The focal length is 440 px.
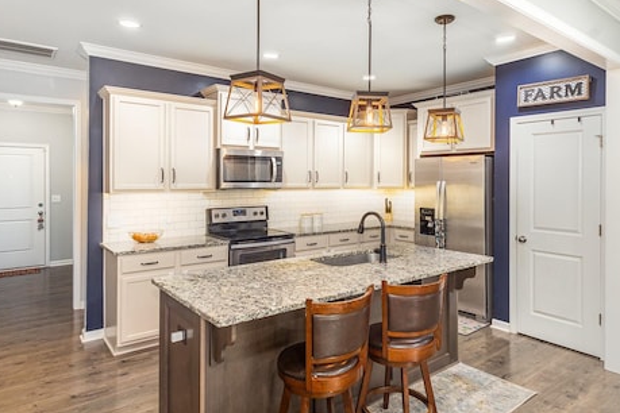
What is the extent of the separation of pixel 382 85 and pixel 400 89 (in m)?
0.42

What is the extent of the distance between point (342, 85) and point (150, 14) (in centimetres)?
284

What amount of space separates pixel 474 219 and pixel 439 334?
2331 millimetres

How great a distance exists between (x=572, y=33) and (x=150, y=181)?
3609 millimetres

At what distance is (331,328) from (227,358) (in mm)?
626

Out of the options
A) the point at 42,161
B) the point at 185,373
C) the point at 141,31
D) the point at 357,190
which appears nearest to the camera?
the point at 185,373

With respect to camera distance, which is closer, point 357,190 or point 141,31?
point 141,31

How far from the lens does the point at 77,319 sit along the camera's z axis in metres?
4.93

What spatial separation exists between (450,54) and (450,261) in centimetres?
222

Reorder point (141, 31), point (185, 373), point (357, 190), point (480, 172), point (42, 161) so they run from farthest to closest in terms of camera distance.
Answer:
point (42, 161) > point (357, 190) > point (480, 172) > point (141, 31) > point (185, 373)

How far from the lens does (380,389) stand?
108 inches

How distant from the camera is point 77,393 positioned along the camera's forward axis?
10.6ft

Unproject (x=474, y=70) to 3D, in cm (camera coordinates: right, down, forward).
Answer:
(186, -153, 479)

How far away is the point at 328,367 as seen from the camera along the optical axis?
6.94 ft

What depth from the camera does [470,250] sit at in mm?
4569

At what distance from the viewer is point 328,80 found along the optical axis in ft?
17.4

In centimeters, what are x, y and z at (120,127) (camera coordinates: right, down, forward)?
(-171, -72, 401)

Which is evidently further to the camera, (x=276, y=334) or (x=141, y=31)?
(x=141, y=31)

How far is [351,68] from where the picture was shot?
15.4ft

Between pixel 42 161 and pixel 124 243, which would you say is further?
pixel 42 161

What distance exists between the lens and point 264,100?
8.52 feet

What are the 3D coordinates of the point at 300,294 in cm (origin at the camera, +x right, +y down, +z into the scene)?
(-4, 44, 221)

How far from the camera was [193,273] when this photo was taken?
2.73 meters
